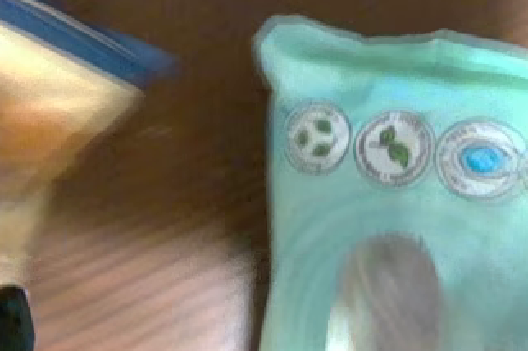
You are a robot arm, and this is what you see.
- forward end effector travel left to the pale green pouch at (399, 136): 2.5 cm
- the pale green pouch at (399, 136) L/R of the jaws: Right
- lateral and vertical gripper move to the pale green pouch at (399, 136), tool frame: 2.5 cm right and 2.4 cm up
